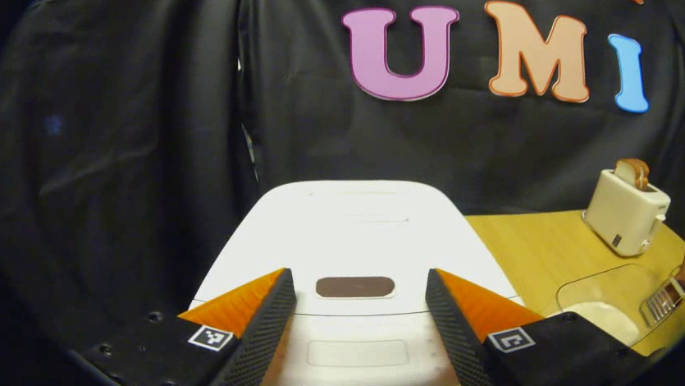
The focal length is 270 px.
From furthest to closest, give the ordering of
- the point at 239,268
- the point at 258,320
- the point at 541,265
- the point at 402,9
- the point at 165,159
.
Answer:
the point at 402,9
the point at 165,159
the point at 541,265
the point at 239,268
the point at 258,320

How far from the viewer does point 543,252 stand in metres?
0.431

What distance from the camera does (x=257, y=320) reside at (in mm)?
97

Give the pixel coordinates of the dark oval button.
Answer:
(354, 287)

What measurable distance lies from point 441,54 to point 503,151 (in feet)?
1.089

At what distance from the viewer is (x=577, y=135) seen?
19.75 inches

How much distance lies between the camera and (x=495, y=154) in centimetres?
60.8

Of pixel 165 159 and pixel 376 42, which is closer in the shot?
pixel 165 159

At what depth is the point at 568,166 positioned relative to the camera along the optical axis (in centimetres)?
55.5

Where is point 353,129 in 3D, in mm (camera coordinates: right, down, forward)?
(27, -190, 671)

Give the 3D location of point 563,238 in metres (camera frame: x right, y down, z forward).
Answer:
(0.514, 0.142, 0.447)

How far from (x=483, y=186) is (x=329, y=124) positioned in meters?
0.471

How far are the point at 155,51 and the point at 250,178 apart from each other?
462 millimetres

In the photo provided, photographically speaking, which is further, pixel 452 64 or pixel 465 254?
pixel 452 64

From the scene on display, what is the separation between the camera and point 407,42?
1.780ft

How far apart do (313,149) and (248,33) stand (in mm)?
410

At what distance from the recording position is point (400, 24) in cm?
52.2

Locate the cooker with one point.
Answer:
[350,253]

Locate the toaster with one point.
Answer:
(626,212)

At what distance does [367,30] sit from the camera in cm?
55.7
